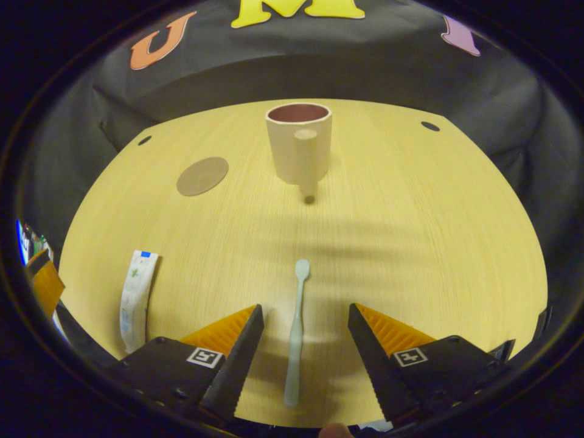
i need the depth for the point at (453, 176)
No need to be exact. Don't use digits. Twenty-three centimetres
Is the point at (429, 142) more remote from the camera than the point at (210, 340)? Yes
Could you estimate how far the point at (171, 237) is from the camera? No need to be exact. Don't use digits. Twenty-one centimetres
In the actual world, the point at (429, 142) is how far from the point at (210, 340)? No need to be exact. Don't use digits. Forty-seven centimetres
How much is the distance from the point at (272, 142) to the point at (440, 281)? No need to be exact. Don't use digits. Twenty-five centimetres
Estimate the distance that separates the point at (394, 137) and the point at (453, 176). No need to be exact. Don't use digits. Fourteen centimetres
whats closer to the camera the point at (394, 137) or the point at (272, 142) The point at (272, 142)
